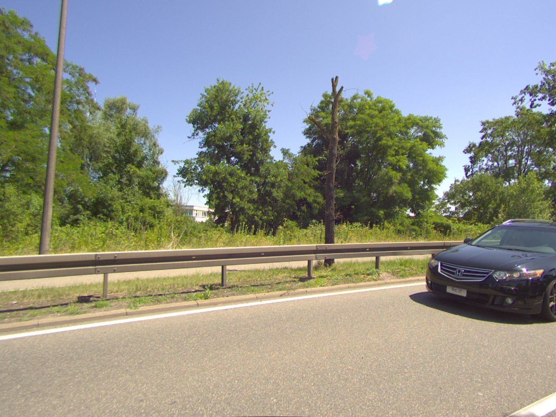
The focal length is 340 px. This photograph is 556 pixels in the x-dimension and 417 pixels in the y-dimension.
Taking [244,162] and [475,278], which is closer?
[475,278]

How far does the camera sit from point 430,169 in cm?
2434

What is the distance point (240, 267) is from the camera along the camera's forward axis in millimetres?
8495

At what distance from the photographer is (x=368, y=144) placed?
24.8 meters

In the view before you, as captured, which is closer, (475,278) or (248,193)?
(475,278)

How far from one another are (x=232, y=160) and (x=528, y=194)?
19.8 metres

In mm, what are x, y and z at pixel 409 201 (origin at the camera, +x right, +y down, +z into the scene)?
(9346, -511, 24595)

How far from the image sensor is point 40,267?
460 centimetres

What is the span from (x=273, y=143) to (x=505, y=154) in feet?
93.8

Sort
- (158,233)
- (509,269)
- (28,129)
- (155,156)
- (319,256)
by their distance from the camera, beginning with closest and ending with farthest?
(509,269) → (319,256) → (158,233) → (28,129) → (155,156)

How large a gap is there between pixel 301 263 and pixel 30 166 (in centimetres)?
1458

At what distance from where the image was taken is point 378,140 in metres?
23.1

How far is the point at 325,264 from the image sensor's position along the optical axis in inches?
325

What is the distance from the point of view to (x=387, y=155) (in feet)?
77.1

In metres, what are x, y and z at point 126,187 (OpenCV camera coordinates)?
(-9.26, -1.22, 20.72)

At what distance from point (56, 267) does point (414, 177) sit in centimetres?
2498

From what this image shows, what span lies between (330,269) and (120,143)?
19.1 meters

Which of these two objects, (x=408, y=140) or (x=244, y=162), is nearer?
(x=244, y=162)

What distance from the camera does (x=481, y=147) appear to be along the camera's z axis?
1524 inches

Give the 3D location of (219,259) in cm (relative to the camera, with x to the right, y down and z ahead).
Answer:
(-102, 85, 595)

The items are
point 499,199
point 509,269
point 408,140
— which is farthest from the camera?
point 499,199

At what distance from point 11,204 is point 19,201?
8.39 feet

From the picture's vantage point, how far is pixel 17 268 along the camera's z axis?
4.47m
